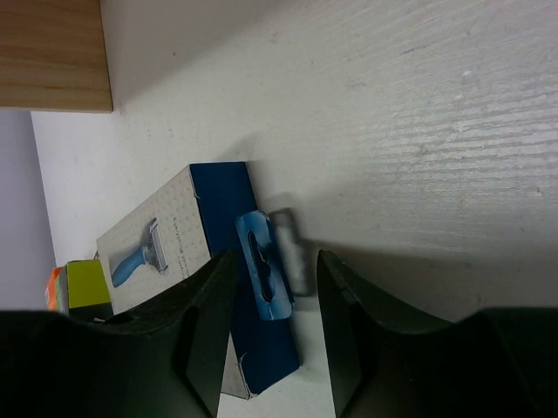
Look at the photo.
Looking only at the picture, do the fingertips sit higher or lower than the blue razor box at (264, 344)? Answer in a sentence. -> The fingertips are higher in the picture.
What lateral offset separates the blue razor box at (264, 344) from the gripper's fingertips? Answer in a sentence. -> Measured left/right from the fingertips, the blue razor box sits 0.003 meters to the left.
